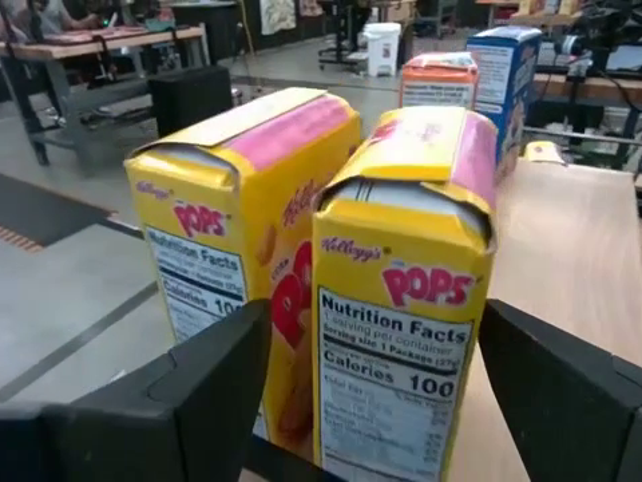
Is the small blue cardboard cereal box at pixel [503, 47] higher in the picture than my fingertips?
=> yes
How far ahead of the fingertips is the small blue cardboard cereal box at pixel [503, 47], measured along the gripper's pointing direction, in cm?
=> 25.9 centimeters
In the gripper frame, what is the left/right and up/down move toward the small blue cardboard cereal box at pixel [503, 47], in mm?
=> right by 111 millimeters, then up by 84 millimeters
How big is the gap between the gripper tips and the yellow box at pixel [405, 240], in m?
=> 0.033 meters
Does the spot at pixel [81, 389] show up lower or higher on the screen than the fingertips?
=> lower
